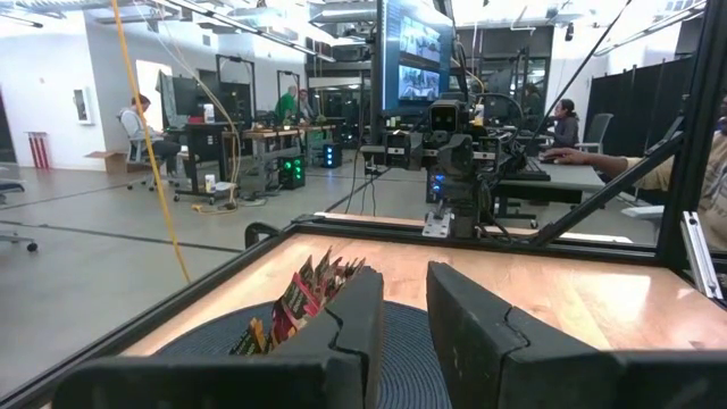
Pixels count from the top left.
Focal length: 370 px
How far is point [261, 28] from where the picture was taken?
5.293 meters.
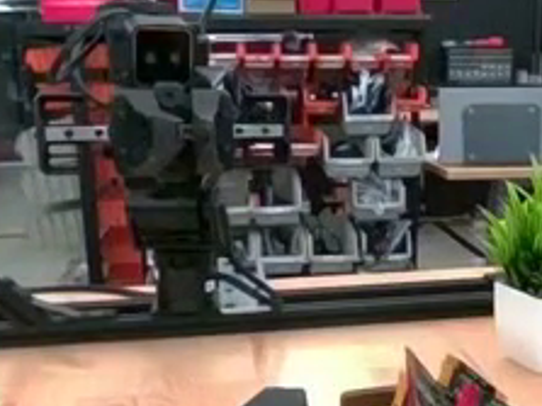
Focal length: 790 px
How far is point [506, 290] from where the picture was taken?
0.634 meters.
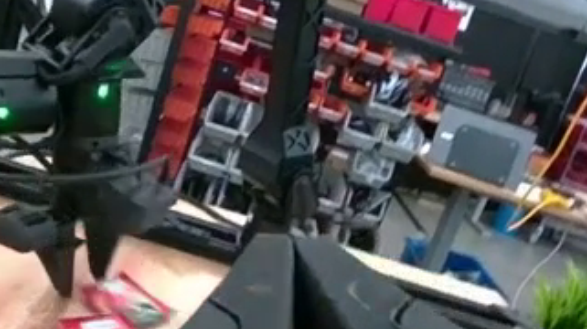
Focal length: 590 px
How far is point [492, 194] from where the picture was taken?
2.249 meters.
